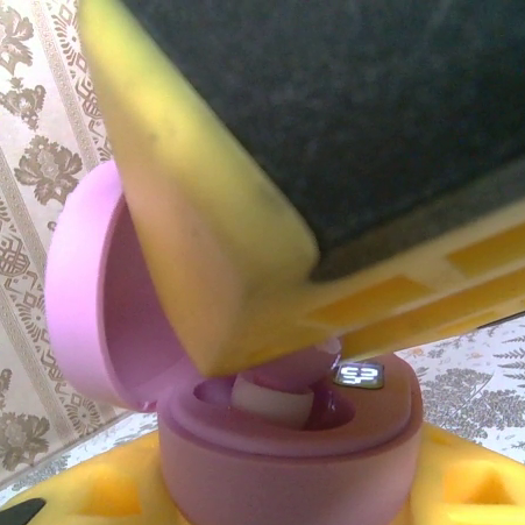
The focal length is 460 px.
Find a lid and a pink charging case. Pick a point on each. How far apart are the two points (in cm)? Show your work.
Lid: pixel (135, 366), depth ≈ 7.5 cm
Pink charging case: pixel (267, 489), depth ≈ 5.2 cm
Offset in the image plane ≈ 2.5 cm
Depth offset = 7.5 - 5.2 = 2.3 cm
Straight-line distance = √(offset in the image plane² + depth offset²) = √(2.5² + 2.3²) = 3.4 cm
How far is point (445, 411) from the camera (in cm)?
44.3
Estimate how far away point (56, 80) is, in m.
0.478
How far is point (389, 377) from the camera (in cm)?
7.5
